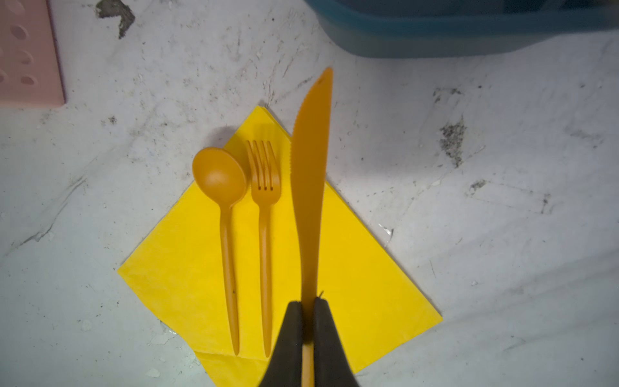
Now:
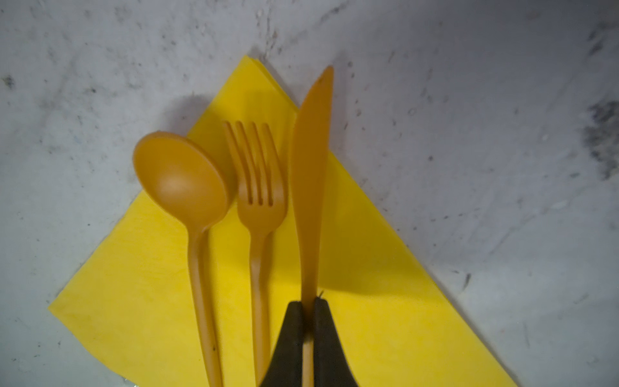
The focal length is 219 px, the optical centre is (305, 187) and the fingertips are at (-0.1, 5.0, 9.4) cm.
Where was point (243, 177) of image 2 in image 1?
[255, 172]
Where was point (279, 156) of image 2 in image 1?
[276, 159]
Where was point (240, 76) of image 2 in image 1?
[253, 115]
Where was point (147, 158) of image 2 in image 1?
[200, 162]
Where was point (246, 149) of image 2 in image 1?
[257, 155]
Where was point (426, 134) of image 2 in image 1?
[358, 145]
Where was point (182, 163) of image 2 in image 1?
[221, 164]
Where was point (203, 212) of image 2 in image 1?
[230, 195]
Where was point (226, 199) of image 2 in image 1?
[245, 186]
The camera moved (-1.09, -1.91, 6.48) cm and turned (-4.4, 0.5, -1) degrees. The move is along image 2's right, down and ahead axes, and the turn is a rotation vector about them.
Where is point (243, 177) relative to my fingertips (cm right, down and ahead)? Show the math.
In image 1: (255, 172)
Lens distortion: small
With the camera's turn undone = (255, 172) rotated by (4.4, -0.5, 1) degrees = (253, 154)
Disparity in y = 154 − 177 = -23 px
Pixels from centre = 154 − 187 = -33 px
Depth = (focal length × move down − pixels from centre × move ahead) / disparity = (219 × (-1.91) − (-33) × 6.48) / (-23) = (-418.29 − (-213.84)) / (-23) = -204.45 / (-23) = 8.9 cm
Right of the camera = (x − centre x) × depth / focal length = (243 − 305) × 8.9 / 219 = -2.5 cm
Down from the camera = (y − centre y) × depth / focal length = (177 − 187) × 8.9 / 219 = -0.4 cm
Offset = (right, down, depth) − fingertips = (-2.5, -0.4, 8.9) − (-0.1, 5.0, 9.4) = (-2.4, -5.4, -0.5) cm
Would closing now pinch that exact spot? no
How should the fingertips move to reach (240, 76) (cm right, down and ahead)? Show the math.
In image 1: (253, 115)
Lens distortion: small
With the camera's turn undone = (253, 115) rotated by (4.4, -0.5, 1) degrees = (251, 95)
Disparity in y = 95 − 76 = 19 px
Pixels from centre = 95 − 187 = -92 px
Depth = (focal length × move down − pixels from centre × move ahead) / disparity = (219 × (-1.91) − (-92) × 6.48) / 19 = (-418.29 − (-596.16)) / 19 = 177.87 / 19 = 9.4 cm
Right of the camera ≈ -2.8 cm
Down from the camera ≈ -4.5 cm
Offset = (right, down, depth) − fingertips = (-2.8, -4.5, 9.4) − (-0.1, 5.0, 9.4) = (-2.7, -9.5, 0.0) cm
Would closing now pinch that exact spot? no
